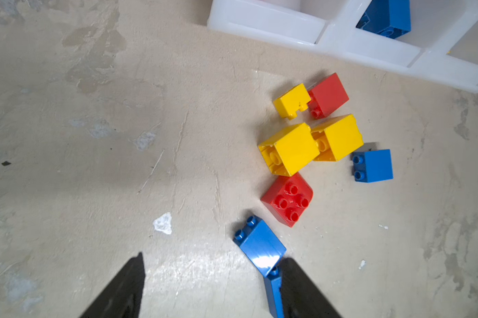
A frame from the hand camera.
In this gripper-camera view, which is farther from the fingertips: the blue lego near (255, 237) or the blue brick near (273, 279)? the blue brick
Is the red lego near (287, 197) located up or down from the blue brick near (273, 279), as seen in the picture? up
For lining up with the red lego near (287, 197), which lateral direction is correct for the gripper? right
